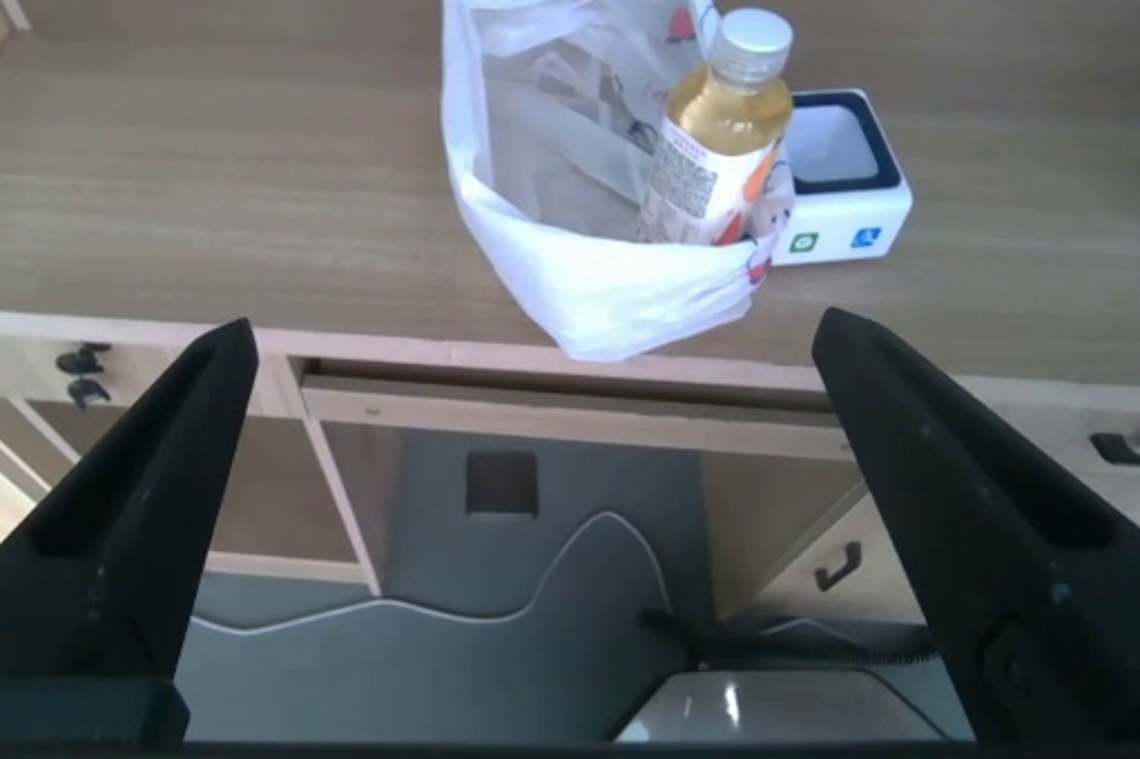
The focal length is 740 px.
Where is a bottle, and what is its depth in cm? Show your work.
Pixel: (728, 108)
Opposite edges: (668, 113), (778, 149)
Apparent size = √((778 − 668)² + (149 − 113)²) = 116 px
Physical size ≈ 6.0 cm
Distance = focal length × physical size / apparent size = 740 × 6.0 / 116 = 38.3 cm
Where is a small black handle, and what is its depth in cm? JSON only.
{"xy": [828, 579], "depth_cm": 74.9}
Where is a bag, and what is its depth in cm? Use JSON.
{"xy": [581, 32], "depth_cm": 56.4}
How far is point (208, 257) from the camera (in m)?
0.48
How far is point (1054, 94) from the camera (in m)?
0.60
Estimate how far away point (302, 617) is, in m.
0.99
